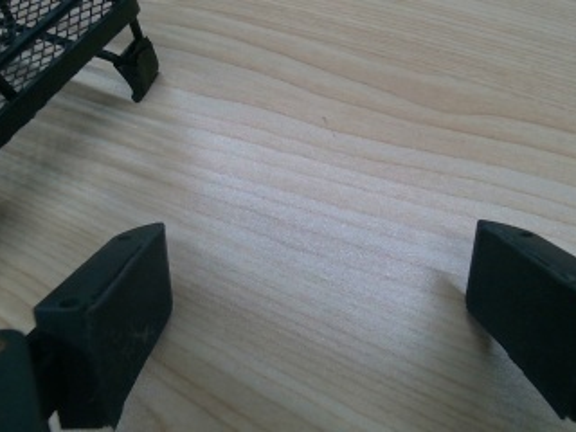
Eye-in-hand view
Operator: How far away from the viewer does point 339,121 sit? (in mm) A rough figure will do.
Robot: 138 mm, roughly.
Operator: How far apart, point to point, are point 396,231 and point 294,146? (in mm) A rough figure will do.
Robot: About 44 mm.
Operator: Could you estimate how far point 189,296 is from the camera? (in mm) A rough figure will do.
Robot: The camera is 107 mm from point 189,296.
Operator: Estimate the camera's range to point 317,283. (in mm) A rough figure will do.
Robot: Looks like 109 mm.
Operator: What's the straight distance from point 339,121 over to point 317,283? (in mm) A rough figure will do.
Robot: I'd say 60 mm.
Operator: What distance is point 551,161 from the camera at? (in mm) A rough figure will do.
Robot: Approximately 130 mm.
